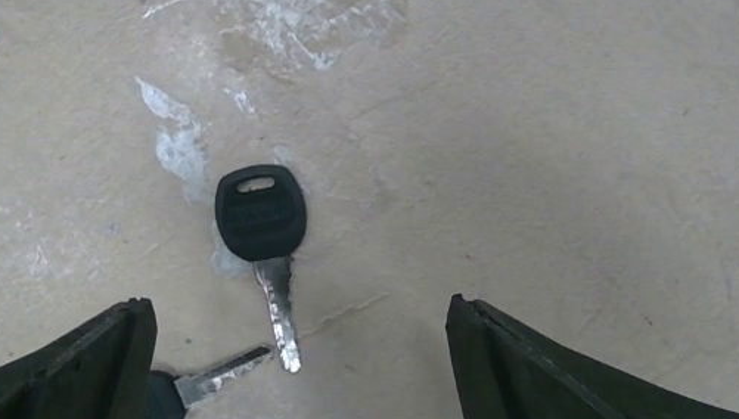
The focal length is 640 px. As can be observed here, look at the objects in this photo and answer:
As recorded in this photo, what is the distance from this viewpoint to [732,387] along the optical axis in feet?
0.676

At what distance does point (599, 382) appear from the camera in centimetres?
9.1

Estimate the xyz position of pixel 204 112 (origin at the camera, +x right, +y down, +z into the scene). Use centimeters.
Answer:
(-5.0, -2.9, 18.9)

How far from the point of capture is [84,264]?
0.191m

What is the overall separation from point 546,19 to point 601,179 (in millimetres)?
50

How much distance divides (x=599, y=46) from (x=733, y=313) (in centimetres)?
9.0

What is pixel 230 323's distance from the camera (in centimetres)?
19.6

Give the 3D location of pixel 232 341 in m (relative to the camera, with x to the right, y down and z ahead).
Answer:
(-0.043, 0.041, 0.196)

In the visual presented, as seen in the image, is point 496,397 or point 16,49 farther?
point 16,49

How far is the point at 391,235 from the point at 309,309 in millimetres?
34

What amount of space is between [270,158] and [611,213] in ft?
0.339

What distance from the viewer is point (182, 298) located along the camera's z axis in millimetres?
194

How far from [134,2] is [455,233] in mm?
119

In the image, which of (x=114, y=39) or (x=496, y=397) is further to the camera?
(x=114, y=39)

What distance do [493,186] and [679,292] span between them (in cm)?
6.5

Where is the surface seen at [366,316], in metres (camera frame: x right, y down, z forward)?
(-0.001, 0.032, 0.198)

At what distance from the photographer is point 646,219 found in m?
0.200

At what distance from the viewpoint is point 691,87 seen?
0.196 m

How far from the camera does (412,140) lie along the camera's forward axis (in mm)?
193

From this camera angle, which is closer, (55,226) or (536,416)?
(536,416)

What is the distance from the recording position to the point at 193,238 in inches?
7.58
